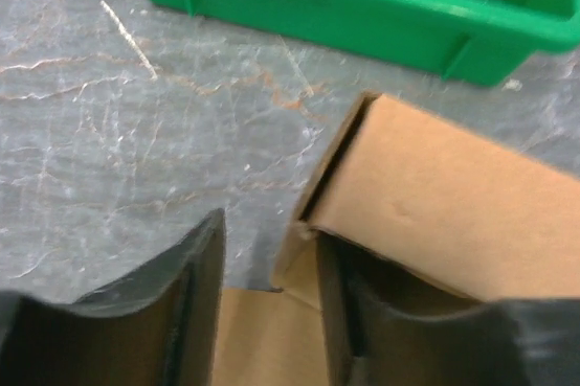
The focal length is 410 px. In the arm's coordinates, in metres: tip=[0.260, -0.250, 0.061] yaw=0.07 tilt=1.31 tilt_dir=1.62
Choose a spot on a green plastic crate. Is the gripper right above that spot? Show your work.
Green plastic crate: at (451, 35)
Going straight down, the gripper lands at: (263, 255)
Offset right in the image ≈ 0.091 m
Offset up in the image ≈ 0.101 m
Image right, in the arm's axes = (cos(yaw), sin(yaw)) = (cos(0.07), sin(0.07)) = (0.998, 0.070)
Image up, in the arm's axes = (-sin(yaw), cos(yaw)) = (-0.070, 0.998)
Move = offset right * image right + offset up * image up = 0.091 * (0.998, 0.070) + 0.101 * (-0.070, 0.998) = (0.084, 0.107) m
Target = tip + move = (0.260, -0.250) + (0.084, 0.107) = (0.344, -0.143) m
Distance to move = sqrt(0.084^2 + 0.107^2) = 0.136 m
Lined up (within 0.02 m)? 0.136 >= 0.02, so no
